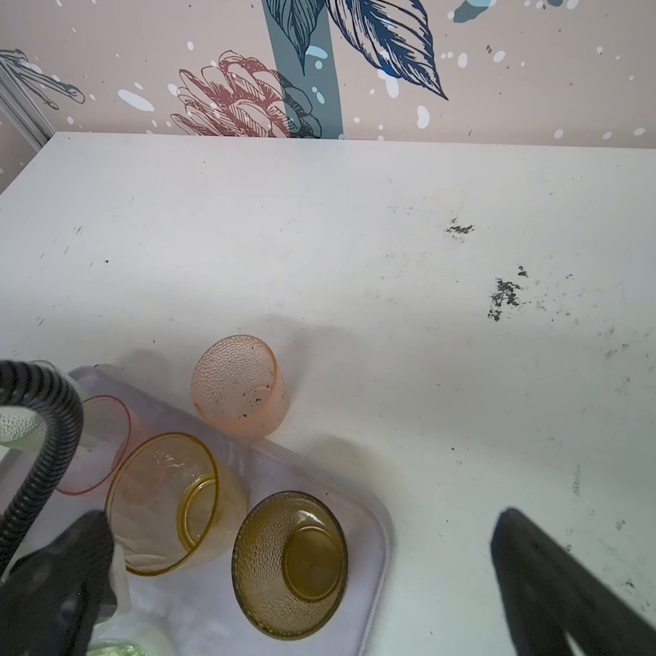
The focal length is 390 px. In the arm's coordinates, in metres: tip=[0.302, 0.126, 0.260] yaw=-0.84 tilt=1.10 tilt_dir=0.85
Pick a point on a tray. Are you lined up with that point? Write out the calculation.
Tray: at (183, 603)
Where the gripper would land, going straight down: (372, 575)
Gap right in the picture: about -0.151 m
Gap up in the picture: about -0.015 m
Picture right, in the arm's axes = (cos(yaw), sin(yaw)) = (cos(-0.84), sin(-0.84)) = (0.667, -0.745)
Picture up, in the arm's axes = (-sin(yaw), cos(yaw)) = (0.745, 0.667)
Move = gap right * picture right + gap up * picture up = -0.151 * (0.667, -0.745) + (-0.015) * (0.745, 0.667) = (-0.112, 0.102) m
New position = tip + move = (0.302, 0.126) + (-0.112, 0.102) = (0.190, 0.228) m
Distance to move = sqrt((-0.112)^2 + 0.102^2) = 0.151 m
Lined up (within 0.02 m)? 0.151 >= 0.02, so no
